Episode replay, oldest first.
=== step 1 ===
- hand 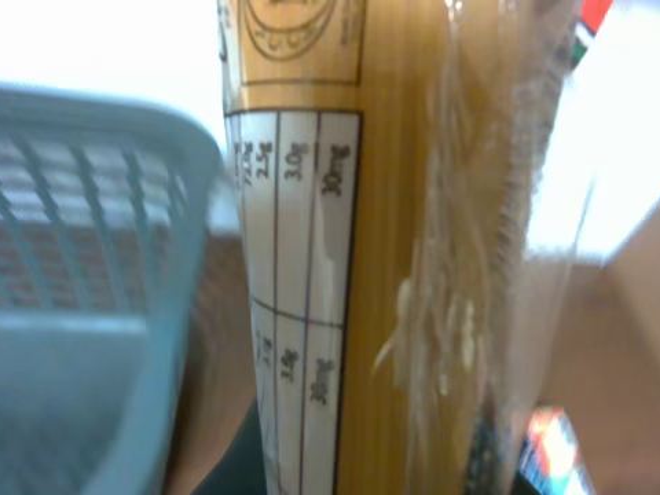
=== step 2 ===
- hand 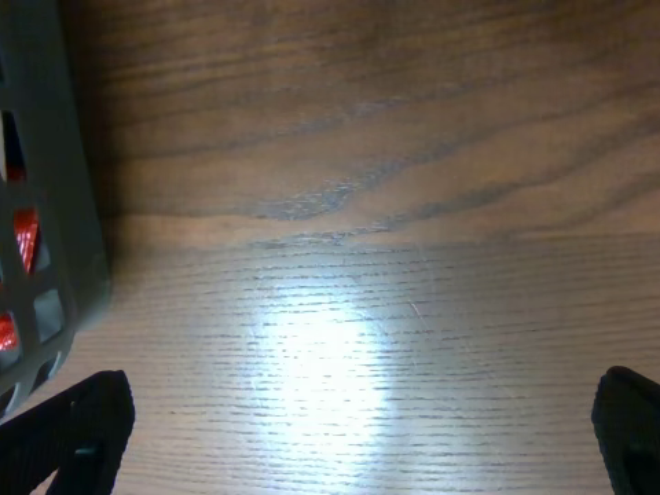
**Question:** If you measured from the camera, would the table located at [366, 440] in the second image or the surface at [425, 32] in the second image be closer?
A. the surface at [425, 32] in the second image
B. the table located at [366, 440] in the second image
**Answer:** A. the surface at [425, 32] in the second image

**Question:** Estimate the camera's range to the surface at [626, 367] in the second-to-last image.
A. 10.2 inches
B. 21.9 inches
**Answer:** B. 21.9 inches

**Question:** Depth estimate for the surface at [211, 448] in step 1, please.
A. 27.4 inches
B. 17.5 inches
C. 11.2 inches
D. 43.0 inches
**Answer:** B. 17.5 inches

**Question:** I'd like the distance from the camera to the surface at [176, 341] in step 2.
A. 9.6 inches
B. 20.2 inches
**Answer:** A. 9.6 inches

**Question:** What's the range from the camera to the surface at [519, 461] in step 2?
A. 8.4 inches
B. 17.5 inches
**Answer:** A. 8.4 inches

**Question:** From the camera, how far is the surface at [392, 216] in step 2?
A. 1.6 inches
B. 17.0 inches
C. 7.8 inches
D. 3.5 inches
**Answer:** C. 7.8 inches

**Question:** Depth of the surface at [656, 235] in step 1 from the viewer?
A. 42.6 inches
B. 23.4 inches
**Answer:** B. 23.4 inches

